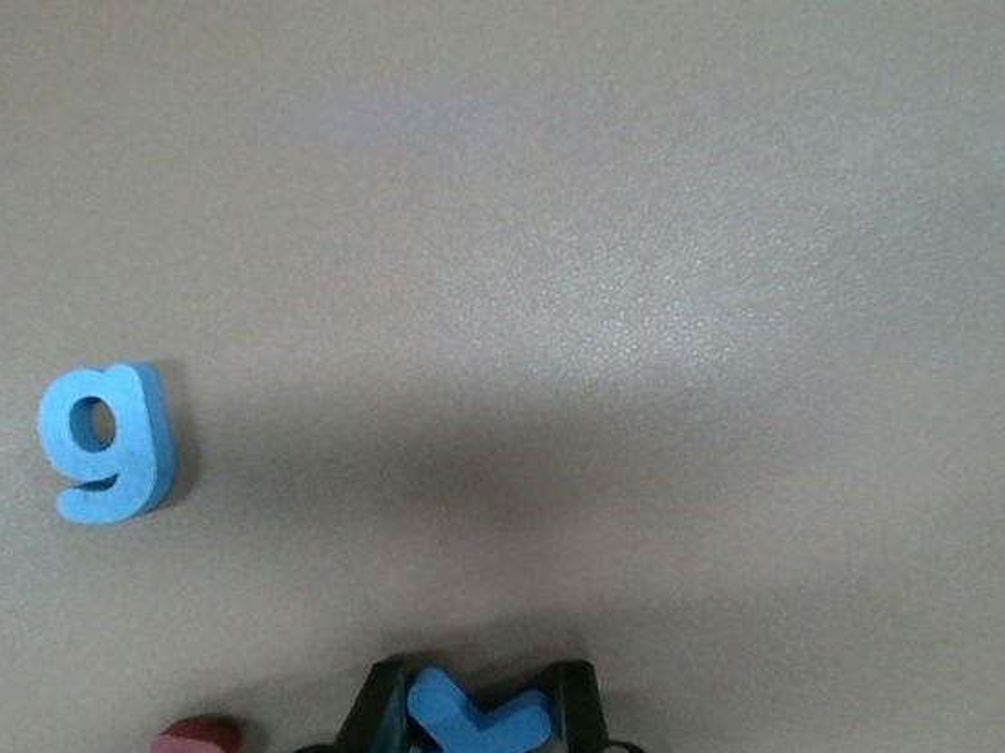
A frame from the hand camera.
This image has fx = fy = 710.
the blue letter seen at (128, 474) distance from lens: 15cm
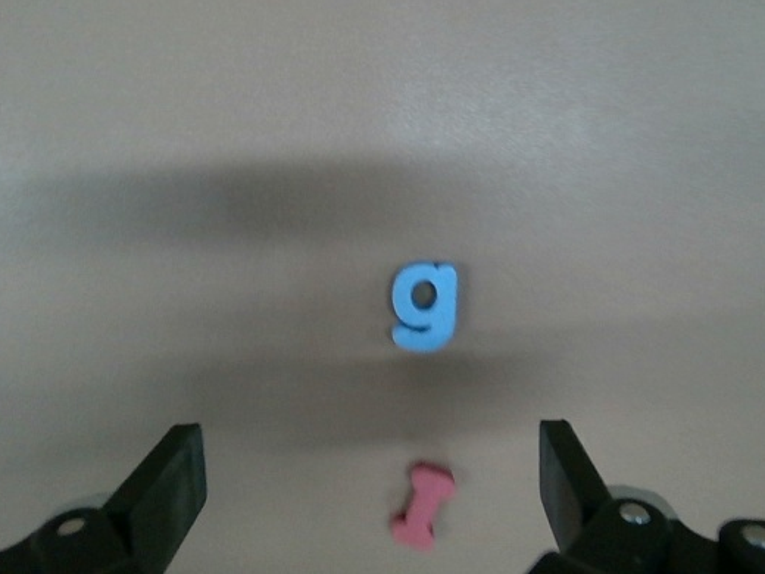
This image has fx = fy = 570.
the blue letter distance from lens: 22cm
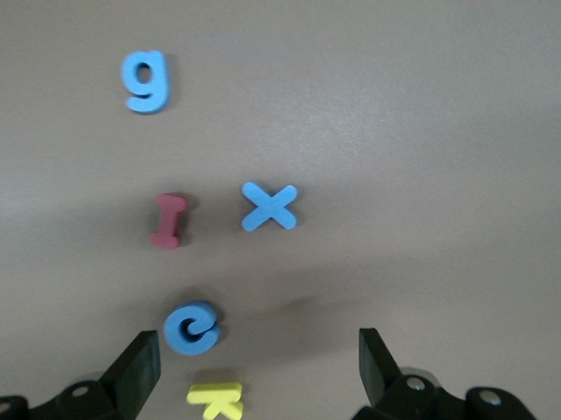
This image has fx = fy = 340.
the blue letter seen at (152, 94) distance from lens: 19cm
